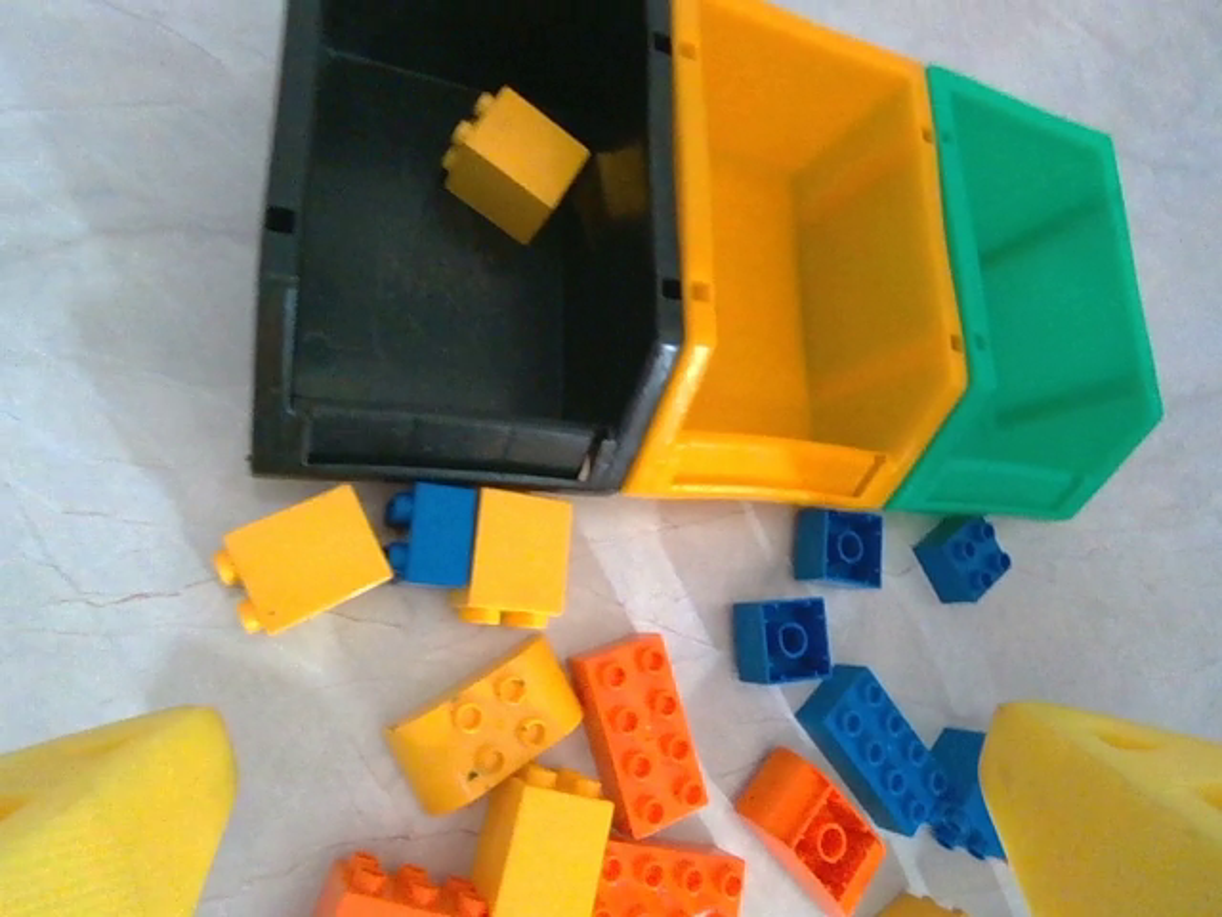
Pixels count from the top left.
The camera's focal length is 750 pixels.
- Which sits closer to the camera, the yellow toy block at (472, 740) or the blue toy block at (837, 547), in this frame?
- The yellow toy block.
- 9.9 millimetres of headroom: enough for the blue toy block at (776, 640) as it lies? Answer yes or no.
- No.
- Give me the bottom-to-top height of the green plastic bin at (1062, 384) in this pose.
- Roughly 81 millimetres.
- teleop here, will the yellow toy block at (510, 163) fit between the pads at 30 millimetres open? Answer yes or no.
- No.
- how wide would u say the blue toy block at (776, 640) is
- Roughly 37 millimetres.
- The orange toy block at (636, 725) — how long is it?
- Roughly 63 millimetres.
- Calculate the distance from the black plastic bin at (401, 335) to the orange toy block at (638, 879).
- Roughly 206 millimetres.
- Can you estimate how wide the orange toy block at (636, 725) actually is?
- Roughly 34 millimetres.
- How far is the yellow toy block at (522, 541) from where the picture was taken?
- Roughly 246 millimetres.
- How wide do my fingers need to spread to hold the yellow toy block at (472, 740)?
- Roughly 33 millimetres.
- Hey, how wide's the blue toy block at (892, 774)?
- Roughly 34 millimetres.
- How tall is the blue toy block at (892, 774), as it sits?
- Roughly 23 millimetres.
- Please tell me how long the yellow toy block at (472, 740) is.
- Roughly 59 millimetres.
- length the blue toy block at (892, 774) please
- Roughly 68 millimetres.
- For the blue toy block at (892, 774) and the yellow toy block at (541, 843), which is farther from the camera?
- The blue toy block.
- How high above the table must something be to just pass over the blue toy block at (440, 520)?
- Roughly 32 millimetres.
